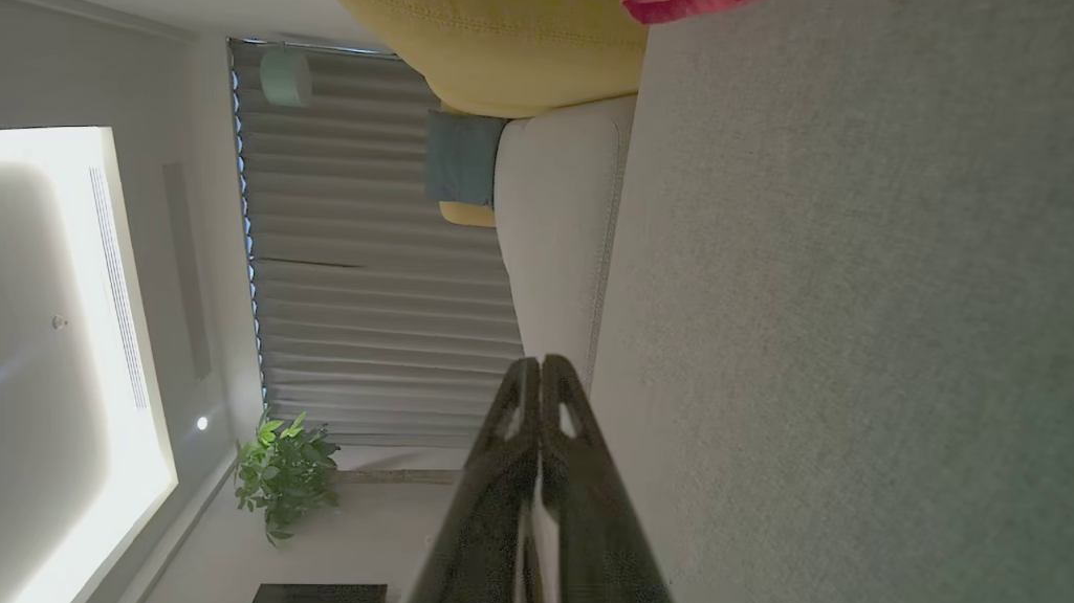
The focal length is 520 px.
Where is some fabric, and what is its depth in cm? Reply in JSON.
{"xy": [900, 386], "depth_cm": 13.9}
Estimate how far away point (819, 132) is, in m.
0.17
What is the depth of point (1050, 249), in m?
0.10
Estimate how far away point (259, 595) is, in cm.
283.8
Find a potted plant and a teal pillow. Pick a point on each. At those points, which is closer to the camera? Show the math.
Potted plant: at (286, 465), depth ~ 336.3 cm
Teal pillow: at (448, 177), depth ~ 280.0 cm
Compare the depths: 280.0 < 336.3
Closer: teal pillow
